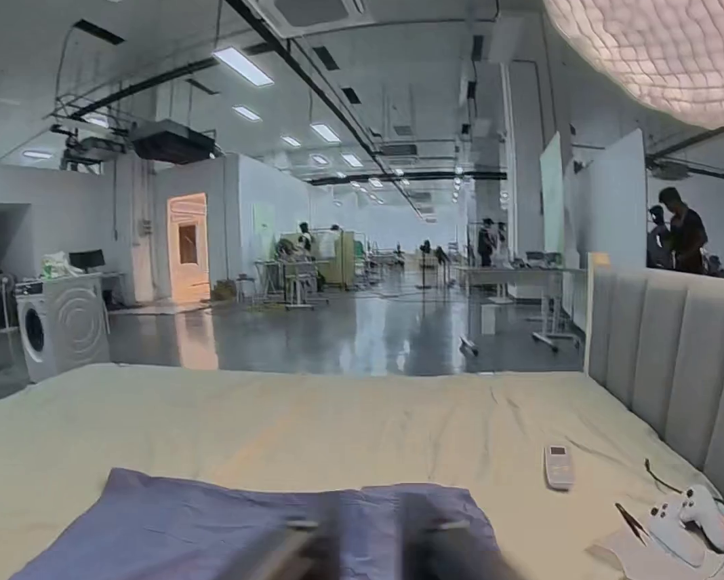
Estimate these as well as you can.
- Is the point at column 634, row 54 farther from the camera than the point at column 621, row 477, or is it the other way around?
- the point at column 634, row 54
- Is the point at column 248, row 346 farther from the camera than the point at column 405, row 209, or is it the other way around?
- the point at column 405, row 209
- Is the point at column 313, row 201 farther from the camera than the point at column 308, row 440, or is it the other way around?
- the point at column 313, row 201
- Depth reading at the point at column 309, row 484?
- 602 millimetres
- Report the point-to-point distance between the point at column 634, row 54 and the point at column 309, row 484.
- 1381 millimetres
